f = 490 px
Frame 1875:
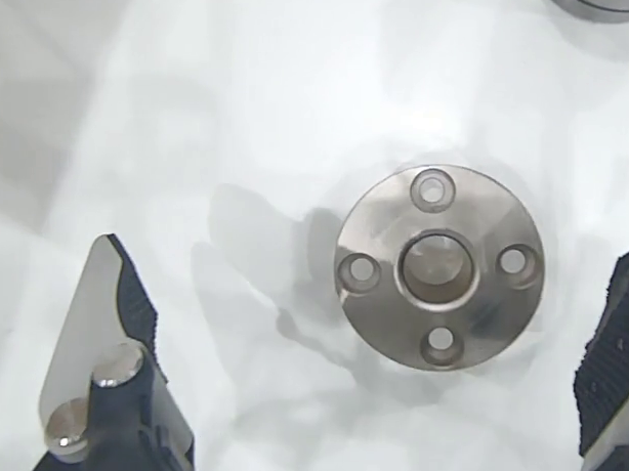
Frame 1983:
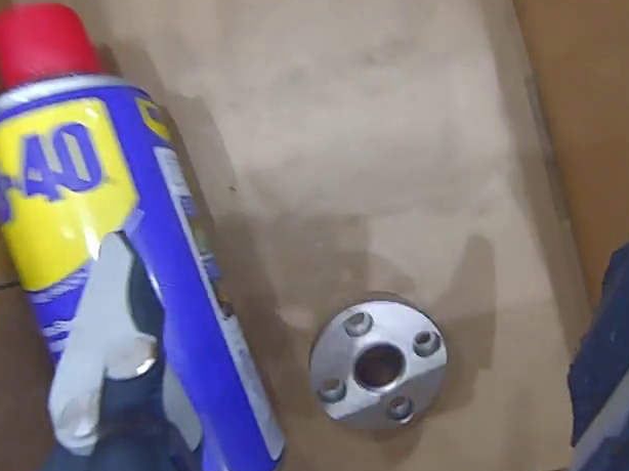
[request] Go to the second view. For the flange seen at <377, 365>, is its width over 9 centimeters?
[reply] No.
